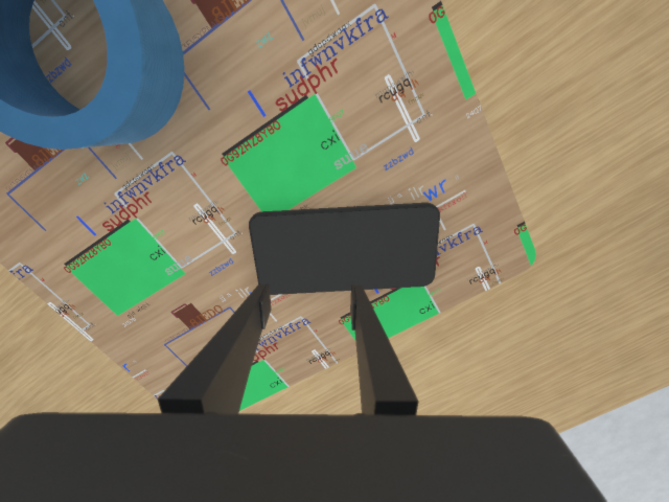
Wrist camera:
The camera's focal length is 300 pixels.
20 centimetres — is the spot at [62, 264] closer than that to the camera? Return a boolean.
false
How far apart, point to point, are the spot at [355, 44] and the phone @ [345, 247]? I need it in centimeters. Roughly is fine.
13
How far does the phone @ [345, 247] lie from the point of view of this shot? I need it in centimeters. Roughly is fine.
23
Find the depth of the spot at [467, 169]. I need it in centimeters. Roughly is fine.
22
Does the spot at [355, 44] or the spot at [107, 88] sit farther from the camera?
spot at [355, 44]
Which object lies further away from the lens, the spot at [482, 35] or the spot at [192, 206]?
spot at [192, 206]
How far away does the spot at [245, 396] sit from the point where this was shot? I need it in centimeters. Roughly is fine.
30
